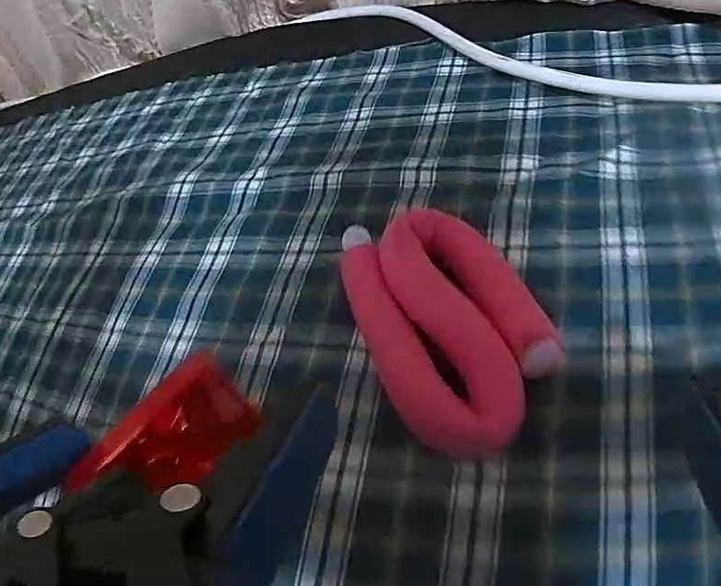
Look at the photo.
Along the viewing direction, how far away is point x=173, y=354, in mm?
roughly 200mm

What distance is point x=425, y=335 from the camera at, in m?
roughly 0.155m

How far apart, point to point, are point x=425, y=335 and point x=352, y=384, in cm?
roughly 3.0cm

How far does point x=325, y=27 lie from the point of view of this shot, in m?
roughly 0.314m

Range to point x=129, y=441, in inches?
roughly 5.2in

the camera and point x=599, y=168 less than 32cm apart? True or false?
true

